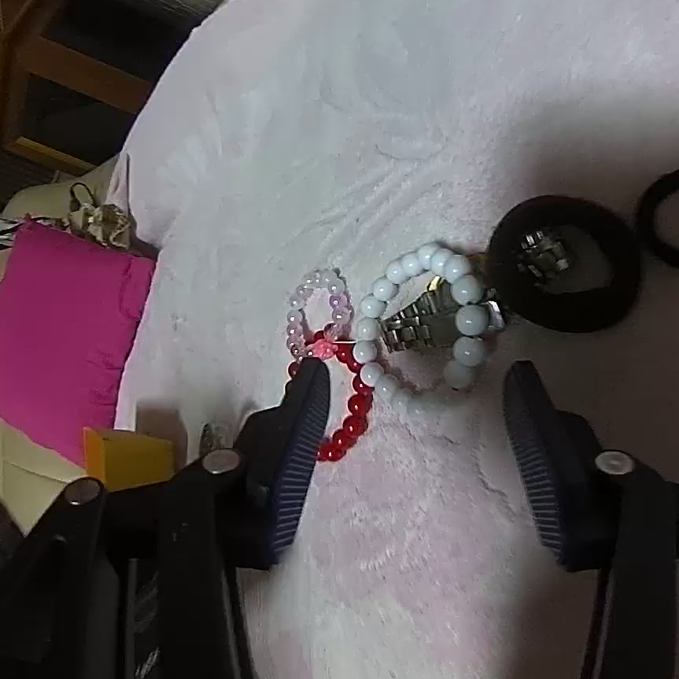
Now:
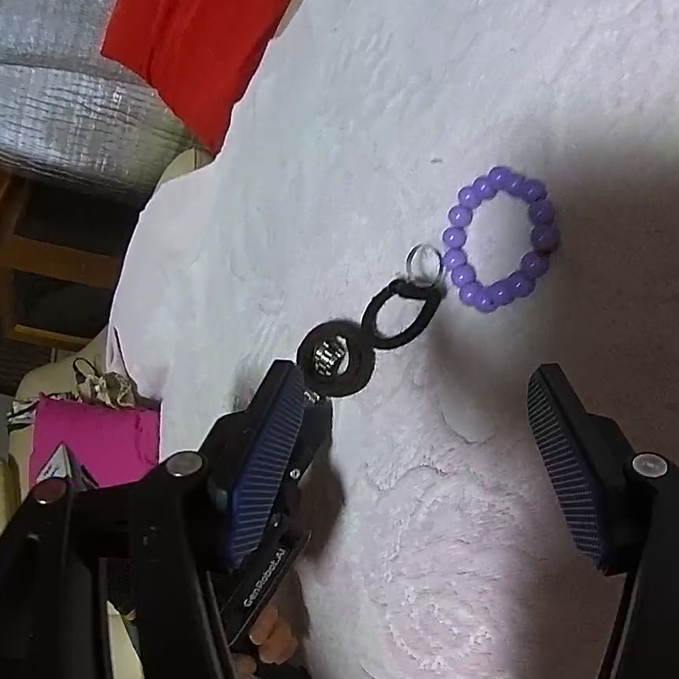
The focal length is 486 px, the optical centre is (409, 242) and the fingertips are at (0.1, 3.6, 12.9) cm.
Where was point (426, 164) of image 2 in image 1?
out of view
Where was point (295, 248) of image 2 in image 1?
[476, 68]
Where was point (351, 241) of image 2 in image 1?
[616, 79]
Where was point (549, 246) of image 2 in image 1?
out of view
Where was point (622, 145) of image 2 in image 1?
out of view
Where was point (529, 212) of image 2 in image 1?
out of view
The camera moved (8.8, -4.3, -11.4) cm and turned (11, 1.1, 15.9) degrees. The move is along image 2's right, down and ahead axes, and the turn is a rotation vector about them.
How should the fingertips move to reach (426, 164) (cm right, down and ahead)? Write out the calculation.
Same point in image 1: out of view, so can't triangulate
Estimated depth ≈ 23.2 cm
Right of the camera = (x - centre x) · depth / focal length = (426 - 409) · 23.2 / 486 = 0.8 cm
Down from the camera = (y - centre y) · depth / focal length = (164 - 242) · 23.2 / 486 = -3.7 cm
From the fingertips = (right, down, depth) - fingertips = (0.8, -3.7, 23.2) - (0.1, 3.6, 12.9) = (0.7, -7.3, 10.3) cm
If I closed now, would that point be between the fingertips? no
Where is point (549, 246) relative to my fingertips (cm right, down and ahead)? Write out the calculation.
Same point in image 1: out of view, so can't triangulate
Estimated depth ≈ 16.3 cm
Right of the camera = (x - centre x) · depth / focal length = (549 - 409) · 16.3 / 486 = 4.7 cm
Down from the camera = (y - centre y) · depth / focal length = (246 - 242) · 16.3 / 486 = 0.1 cm
From the fingertips = (right, down, depth) - fingertips = (4.7, 0.1, 16.3) - (0.1, 3.6, 12.9) = (4.6, -3.5, 3.4) cm
If I closed now, would that point be between the fingertips? no
